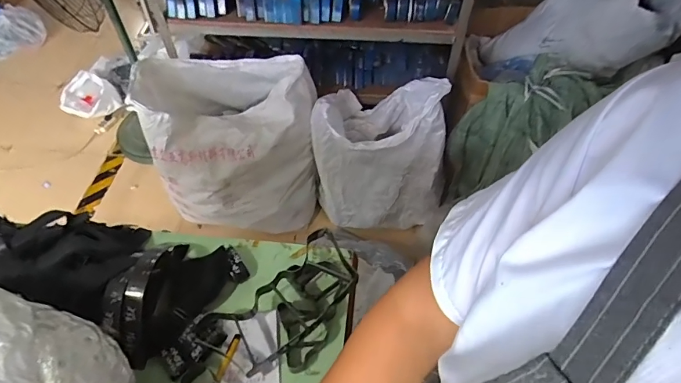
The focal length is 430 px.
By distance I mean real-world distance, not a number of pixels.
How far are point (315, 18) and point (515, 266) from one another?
54.07 inches

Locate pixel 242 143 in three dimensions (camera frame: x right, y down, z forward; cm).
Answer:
(-35.7, -17.5, 155.8)

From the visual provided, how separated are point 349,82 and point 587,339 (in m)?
1.692

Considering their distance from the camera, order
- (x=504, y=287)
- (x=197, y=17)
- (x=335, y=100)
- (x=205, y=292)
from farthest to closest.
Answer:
(x=335, y=100) → (x=197, y=17) → (x=205, y=292) → (x=504, y=287)

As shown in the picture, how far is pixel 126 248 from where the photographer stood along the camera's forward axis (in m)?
0.836

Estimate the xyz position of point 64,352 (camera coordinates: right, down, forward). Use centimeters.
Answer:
(-35.3, 20.6, 54.4)

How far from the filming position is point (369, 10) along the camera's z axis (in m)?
1.431

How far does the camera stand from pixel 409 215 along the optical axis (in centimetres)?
180.2

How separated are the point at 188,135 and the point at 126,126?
759 mm

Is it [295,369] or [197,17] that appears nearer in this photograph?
[295,369]

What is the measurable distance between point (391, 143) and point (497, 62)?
63.1 cm

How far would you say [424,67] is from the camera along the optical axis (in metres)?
1.787

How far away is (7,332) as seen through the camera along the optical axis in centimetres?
51.4

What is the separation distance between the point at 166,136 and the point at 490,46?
143.1 cm

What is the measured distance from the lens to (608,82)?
150.3 cm

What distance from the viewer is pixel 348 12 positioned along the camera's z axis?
4.736 ft

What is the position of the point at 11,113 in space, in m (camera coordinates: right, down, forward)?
(-1.695, -0.402, 2.192)

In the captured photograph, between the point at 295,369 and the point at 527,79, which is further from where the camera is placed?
the point at 527,79

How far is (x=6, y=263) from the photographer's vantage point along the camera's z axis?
2.431 feet

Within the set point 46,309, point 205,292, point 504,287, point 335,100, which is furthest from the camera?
point 335,100

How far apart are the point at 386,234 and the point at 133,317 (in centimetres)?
123.5

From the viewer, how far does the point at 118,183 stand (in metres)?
1.935

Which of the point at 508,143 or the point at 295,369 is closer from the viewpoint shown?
the point at 295,369
